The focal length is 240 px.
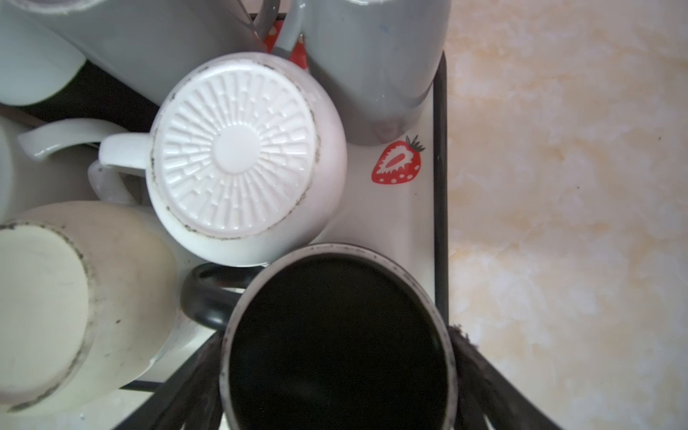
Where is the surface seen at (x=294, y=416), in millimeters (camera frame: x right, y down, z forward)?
(-14, 68, 83)

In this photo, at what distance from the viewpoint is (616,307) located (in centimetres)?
16.8

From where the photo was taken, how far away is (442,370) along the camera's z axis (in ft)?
0.259

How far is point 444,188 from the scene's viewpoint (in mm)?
167

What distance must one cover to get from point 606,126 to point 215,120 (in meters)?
0.268

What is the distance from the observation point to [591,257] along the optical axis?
172 millimetres

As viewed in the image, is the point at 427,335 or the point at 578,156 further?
the point at 578,156

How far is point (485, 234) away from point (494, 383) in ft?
0.440

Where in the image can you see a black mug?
(335, 342)

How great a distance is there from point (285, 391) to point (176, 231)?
73mm

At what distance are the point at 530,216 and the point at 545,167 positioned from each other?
37 millimetres

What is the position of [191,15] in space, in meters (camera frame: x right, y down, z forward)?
(-0.056, -0.070, 0.095)

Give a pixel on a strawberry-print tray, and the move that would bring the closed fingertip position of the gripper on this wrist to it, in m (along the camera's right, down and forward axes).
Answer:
(416, 223), offset (0.063, -0.037, 0.085)

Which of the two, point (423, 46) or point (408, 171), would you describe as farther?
point (408, 171)

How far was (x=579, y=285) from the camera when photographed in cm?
17.1

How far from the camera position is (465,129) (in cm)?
18.8

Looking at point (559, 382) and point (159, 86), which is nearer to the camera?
point (159, 86)

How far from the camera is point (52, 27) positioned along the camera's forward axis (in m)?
0.087

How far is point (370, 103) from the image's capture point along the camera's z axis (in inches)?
5.22
